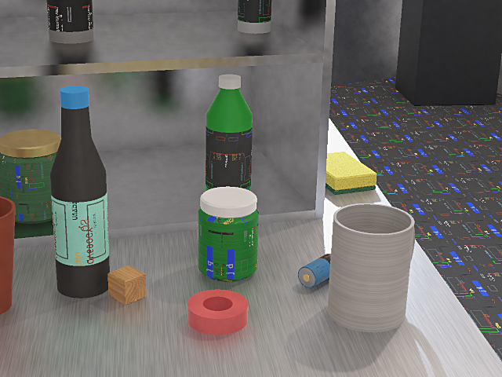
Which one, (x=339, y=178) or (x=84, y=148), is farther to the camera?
(x=339, y=178)

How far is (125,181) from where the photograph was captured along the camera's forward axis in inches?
51.44

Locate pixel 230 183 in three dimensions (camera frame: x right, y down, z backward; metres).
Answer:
(-0.027, -0.007, -1.227)

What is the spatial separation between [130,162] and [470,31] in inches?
122.47

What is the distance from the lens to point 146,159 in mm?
1399

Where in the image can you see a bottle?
[79,203]

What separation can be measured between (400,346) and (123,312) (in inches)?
11.69

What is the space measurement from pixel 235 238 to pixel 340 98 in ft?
11.195

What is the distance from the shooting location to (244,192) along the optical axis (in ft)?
3.438

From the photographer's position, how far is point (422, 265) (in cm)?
109.4

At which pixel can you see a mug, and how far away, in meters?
[370, 266], 0.914 meters

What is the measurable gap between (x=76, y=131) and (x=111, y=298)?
0.633 feet

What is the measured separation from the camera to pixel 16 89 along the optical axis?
1.356m

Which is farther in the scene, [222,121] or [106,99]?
[106,99]

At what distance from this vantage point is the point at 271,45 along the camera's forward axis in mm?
1178

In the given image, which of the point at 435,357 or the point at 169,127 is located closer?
the point at 435,357

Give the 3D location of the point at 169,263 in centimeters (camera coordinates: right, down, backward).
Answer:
(-9.9, 9.1, -108.4)

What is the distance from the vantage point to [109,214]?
1.188m

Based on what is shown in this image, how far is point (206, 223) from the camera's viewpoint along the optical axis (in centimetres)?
101.9
